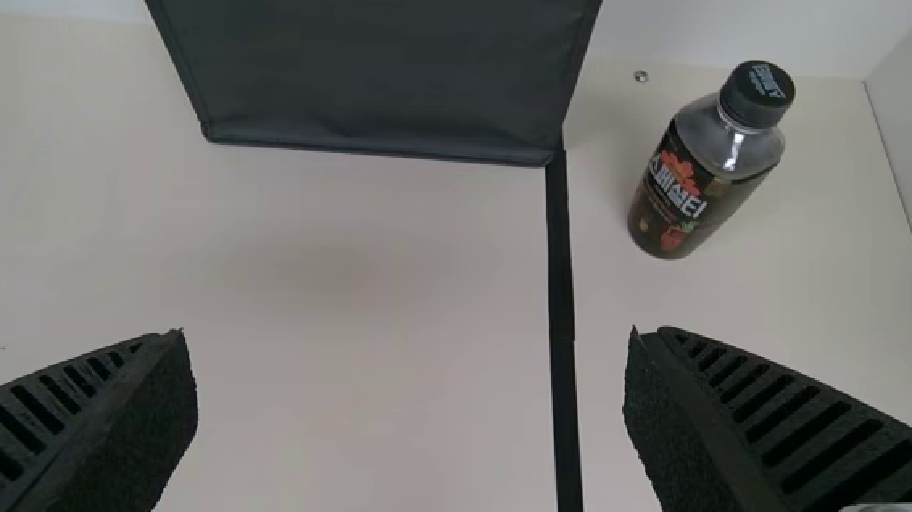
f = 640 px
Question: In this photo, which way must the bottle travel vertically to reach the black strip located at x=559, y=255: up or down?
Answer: Down

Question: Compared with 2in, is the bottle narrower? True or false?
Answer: False

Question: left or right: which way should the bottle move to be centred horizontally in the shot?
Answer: Left

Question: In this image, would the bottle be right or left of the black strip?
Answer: Right

